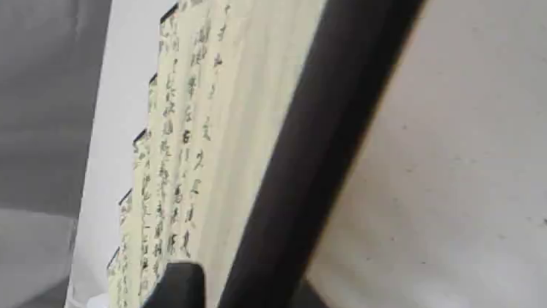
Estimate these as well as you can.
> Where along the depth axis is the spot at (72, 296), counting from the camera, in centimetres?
Approx. 79.7 cm
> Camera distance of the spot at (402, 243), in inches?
Approx. 10.6 in
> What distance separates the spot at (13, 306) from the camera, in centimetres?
Approx. 216.8 cm
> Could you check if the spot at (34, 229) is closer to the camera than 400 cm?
Yep
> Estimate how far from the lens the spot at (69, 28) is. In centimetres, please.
Approx. 148.2 cm
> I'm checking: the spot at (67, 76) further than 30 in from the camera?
Yep
